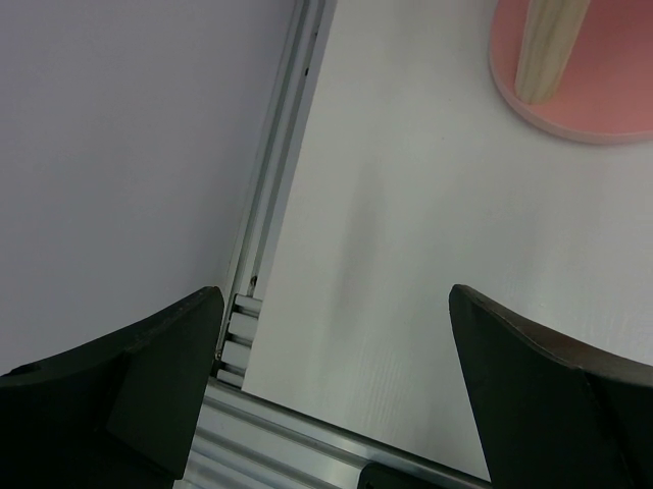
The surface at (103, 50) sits 27.6 cm from the camera.
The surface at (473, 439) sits 29.9 cm from the camera.
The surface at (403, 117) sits 36.1 cm from the camera.
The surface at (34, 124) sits 24.6 cm from the camera.
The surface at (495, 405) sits 10.6 cm from the camera.
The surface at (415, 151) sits 35.2 cm from the camera.
